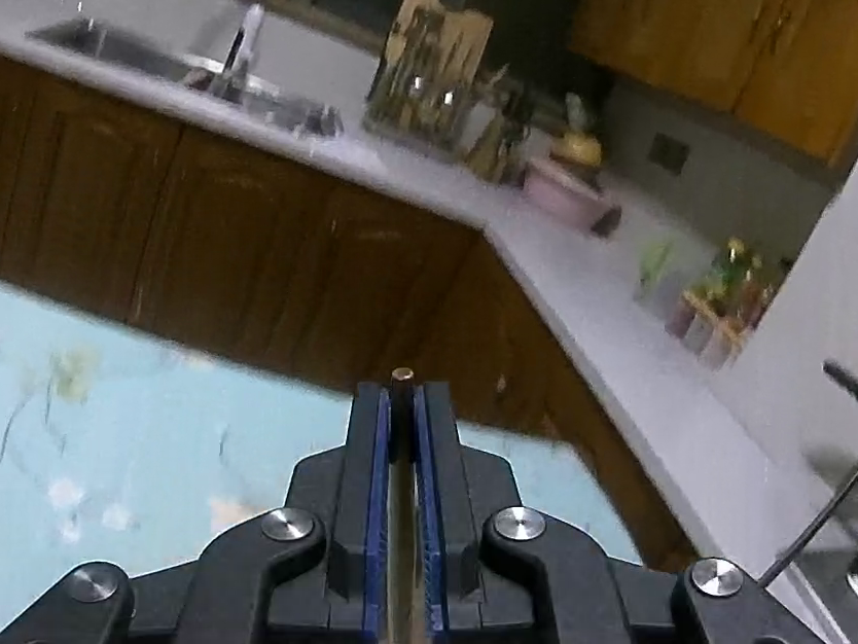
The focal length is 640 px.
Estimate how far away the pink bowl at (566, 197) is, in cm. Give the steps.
Physical size ≈ 25.7 cm
Opposite edges: (526, 173), (599, 217)
Size in the image = √((599 − 526)² + (217 − 173)²) = 85 px
Distance = focal length × physical size / size in the image = 640 × 25.7 / 85 = 193.5 cm
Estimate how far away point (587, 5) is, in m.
1.92
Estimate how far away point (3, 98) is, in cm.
116.5
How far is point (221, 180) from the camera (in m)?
1.34
